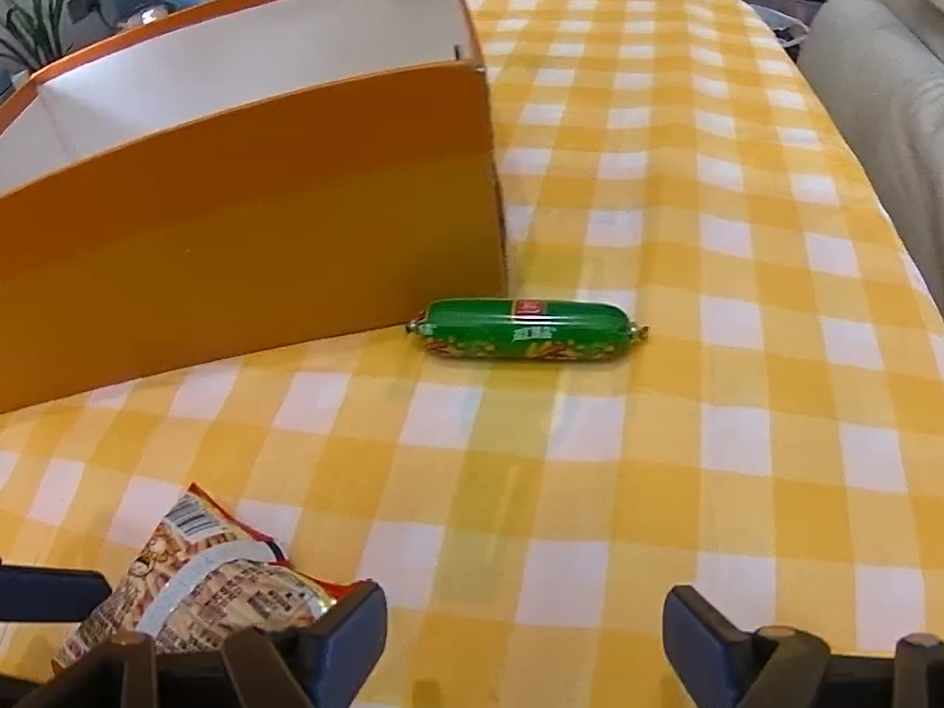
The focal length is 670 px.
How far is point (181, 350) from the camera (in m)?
0.271
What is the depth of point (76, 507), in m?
0.237
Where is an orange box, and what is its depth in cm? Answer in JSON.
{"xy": [262, 167], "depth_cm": 21.2}
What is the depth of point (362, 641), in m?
0.113
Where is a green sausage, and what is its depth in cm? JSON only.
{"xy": [465, 328], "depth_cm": 25.8}
